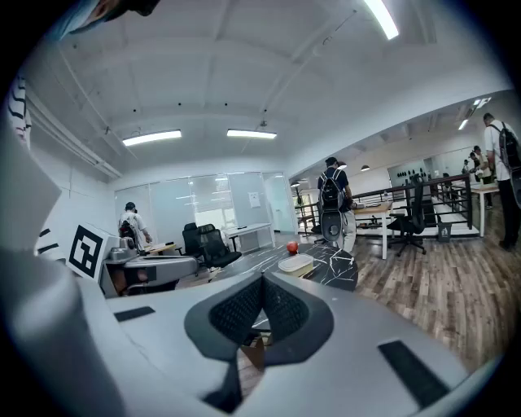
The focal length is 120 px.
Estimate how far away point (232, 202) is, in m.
3.493
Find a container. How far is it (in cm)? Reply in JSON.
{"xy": [294, 269], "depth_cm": 51.5}
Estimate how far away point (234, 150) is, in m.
3.611
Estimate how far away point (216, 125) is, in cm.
278.6
